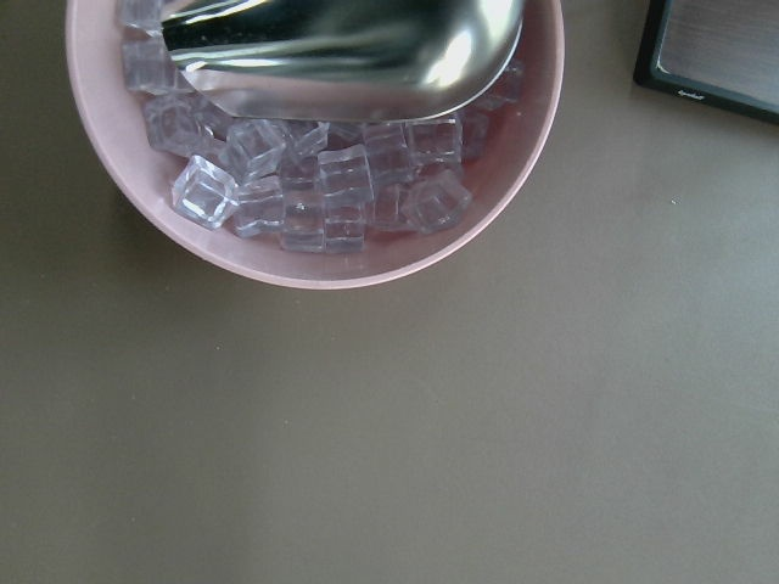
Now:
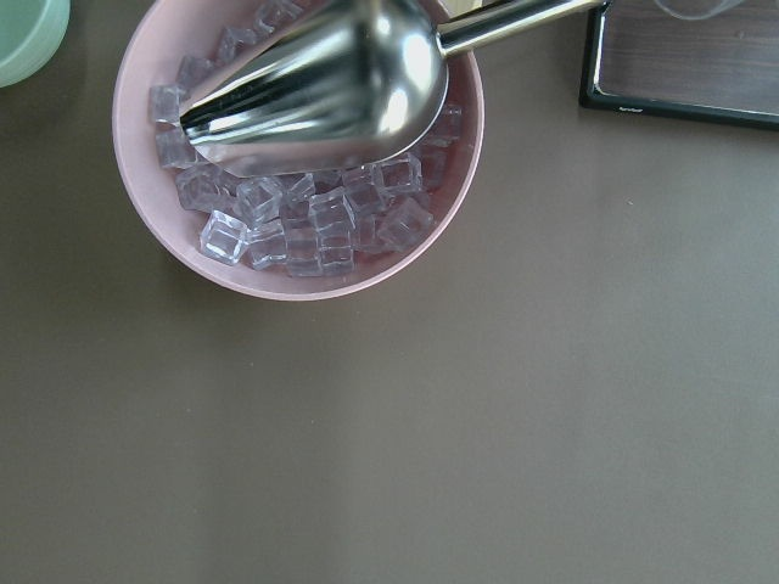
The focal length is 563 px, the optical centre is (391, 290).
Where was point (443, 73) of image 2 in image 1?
[519, 18]
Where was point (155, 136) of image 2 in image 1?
[121, 46]
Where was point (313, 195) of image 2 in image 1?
[323, 150]
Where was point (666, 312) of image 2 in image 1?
[694, 328]
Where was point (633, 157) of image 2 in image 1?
[683, 151]
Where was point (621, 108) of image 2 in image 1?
[680, 92]
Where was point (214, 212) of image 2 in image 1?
[195, 157]
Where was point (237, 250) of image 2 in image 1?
[220, 210]
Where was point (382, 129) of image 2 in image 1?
[430, 80]
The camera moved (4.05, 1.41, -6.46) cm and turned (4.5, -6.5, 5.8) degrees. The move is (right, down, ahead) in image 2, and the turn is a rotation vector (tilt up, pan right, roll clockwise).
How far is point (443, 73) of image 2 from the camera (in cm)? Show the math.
Match in image 1: (519, 18)
Lens distortion: small
Without the rotation = (519, 18) rotated by (-4.5, 6.5, -5.8) degrees = (556, 49)
Shift in x = 556 − 443 = 113 px
Pixels from centre = 556 − 391 = 165 px
Depth = (focal length × move right − pixels from centre × move ahead) / shift = (563 × 4.05 − 165 × (-6.46)) / 113 = (2280.15 − (-1065.9)) / 113 = 3346.05 / 113 = 29.6 cm
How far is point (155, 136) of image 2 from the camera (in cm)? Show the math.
Match in image 1: (121, 46)
Lens distortion: small
Without the rotation = (121, 46) rotated by (-4.5, 6.5, -5.8) degrees = (183, 130)
Shift in x = 183 − 155 = 28 px
Pixels from centre = 183 − 391 = -208 px
Depth = (focal length × move right − pixels from centre × move ahead) / shift = (563 × 4.05 − (-208) × (-6.46)) / 28 = (2280.15 − 1343.68) / 28 = 936.47 / 28 = 33.4 cm
